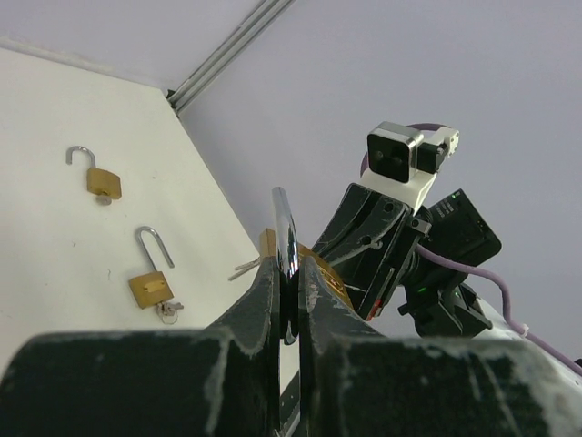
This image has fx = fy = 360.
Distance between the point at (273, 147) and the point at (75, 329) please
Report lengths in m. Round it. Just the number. 0.56
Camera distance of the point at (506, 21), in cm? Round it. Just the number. 64
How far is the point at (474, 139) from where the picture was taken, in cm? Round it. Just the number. 68
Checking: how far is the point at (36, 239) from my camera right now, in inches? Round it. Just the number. 17
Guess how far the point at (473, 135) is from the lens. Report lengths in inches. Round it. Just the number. 27
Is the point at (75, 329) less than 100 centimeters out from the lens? Yes
